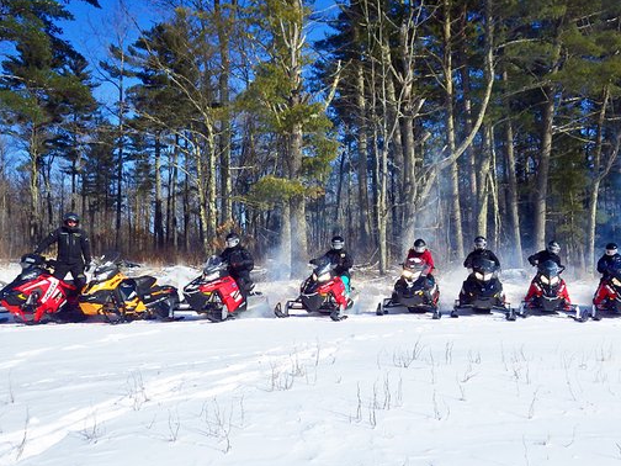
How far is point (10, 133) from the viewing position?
80.1 feet

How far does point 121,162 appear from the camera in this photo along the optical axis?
3227 centimetres

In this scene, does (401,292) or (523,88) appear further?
(523,88)

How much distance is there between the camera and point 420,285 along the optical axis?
9.54 meters

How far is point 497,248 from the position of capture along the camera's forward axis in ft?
68.6

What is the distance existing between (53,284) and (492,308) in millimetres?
8427

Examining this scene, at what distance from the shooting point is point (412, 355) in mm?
5430

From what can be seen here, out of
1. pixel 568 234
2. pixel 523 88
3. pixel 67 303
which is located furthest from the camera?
pixel 568 234

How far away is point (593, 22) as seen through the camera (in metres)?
15.2

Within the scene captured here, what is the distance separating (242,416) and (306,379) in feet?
3.53

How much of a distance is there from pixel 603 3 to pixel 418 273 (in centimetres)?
1082

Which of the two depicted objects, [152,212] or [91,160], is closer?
[91,160]

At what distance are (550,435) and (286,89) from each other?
11.7 m

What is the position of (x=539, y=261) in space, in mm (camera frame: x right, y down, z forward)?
(4703, 598, 9665)

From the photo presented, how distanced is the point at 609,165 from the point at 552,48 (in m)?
5.68

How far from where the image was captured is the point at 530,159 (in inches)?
1291

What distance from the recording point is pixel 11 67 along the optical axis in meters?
22.0

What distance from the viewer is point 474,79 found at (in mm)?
15191

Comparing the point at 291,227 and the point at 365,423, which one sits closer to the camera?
the point at 365,423

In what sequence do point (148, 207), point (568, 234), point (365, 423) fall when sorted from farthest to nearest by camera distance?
1. point (148, 207)
2. point (568, 234)
3. point (365, 423)

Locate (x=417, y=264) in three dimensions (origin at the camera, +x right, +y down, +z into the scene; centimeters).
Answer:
(218, 64, 974)

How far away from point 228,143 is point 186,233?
12231 millimetres

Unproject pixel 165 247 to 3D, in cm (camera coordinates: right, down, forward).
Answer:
(-667, 66, 2289)
